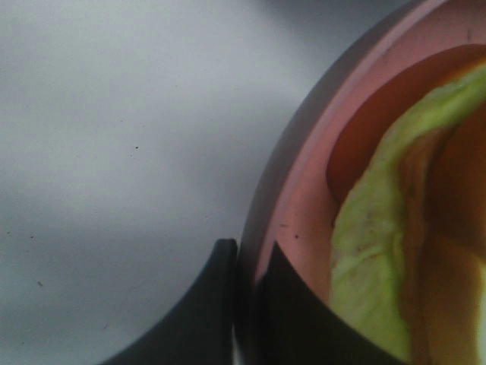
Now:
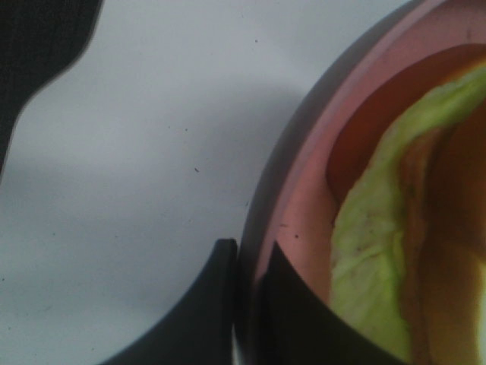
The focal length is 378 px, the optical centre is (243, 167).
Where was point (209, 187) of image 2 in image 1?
[53, 301]
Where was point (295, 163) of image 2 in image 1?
moved
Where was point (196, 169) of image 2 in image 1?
[38, 280]
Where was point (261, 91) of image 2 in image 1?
[136, 200]
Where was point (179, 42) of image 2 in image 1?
[36, 140]
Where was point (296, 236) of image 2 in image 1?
moved
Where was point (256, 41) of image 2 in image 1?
[136, 148]
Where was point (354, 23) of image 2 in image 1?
[255, 141]
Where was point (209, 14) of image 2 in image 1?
[79, 116]
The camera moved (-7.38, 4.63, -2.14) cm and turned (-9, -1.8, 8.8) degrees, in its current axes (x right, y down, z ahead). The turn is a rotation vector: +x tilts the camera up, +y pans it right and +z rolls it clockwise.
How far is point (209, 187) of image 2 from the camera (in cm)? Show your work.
Match in image 1: (53, 301)
Lens distortion: small
With the camera's turn undone = (53, 301) rotated by (9, 1.8, -8.8) degrees = (93, 261)
Shift in x = 93 − 209 = -116 px
Pixels from centre = 93 − 243 = -150 px
Depth = (focal length × move right − pixels from centre × move ahead) / shift = (378 × (-7.38) − (-150) × (-2.14)) / (-116) = (-2789.64 − 321) / (-116) = -3110.64 / (-116) = 26.8 cm
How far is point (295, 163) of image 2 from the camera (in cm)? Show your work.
Match in image 1: it moved, so can't triangulate
Depth by eye ≈ 8.9 cm
